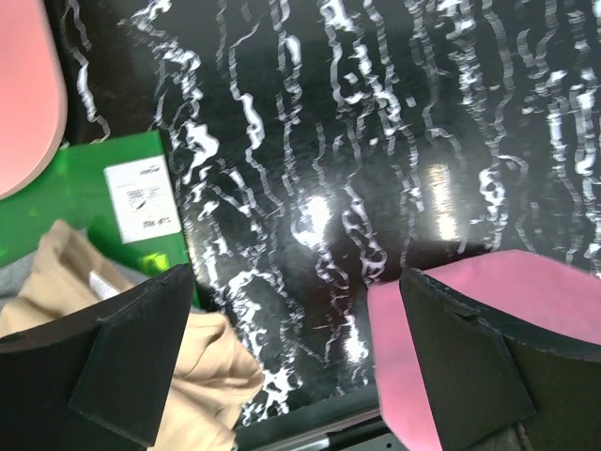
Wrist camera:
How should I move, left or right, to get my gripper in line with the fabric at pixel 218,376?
left

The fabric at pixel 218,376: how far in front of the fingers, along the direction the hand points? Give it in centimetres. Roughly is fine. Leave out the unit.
3

